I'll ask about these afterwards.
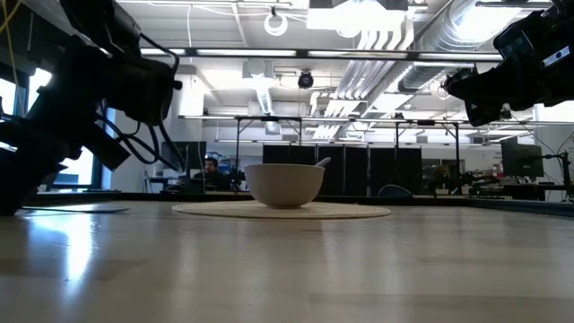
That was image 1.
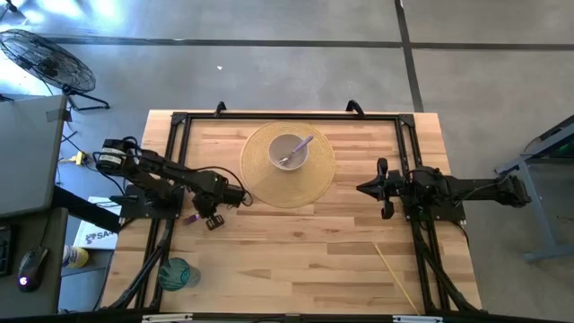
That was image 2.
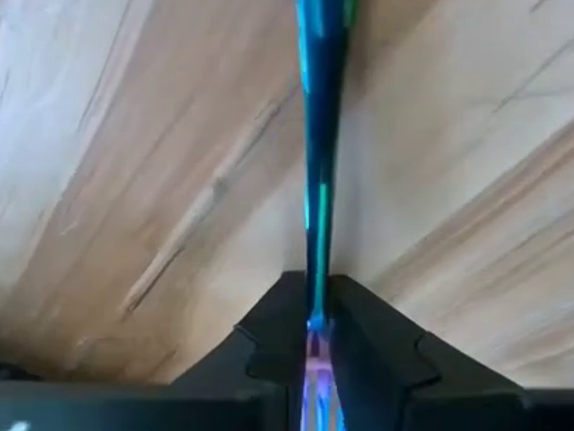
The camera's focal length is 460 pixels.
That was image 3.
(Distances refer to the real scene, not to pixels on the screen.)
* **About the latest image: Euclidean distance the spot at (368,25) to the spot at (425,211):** 4.0 cm
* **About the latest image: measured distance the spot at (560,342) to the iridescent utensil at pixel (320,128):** 9.1 cm
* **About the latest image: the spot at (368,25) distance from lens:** 7.2 cm
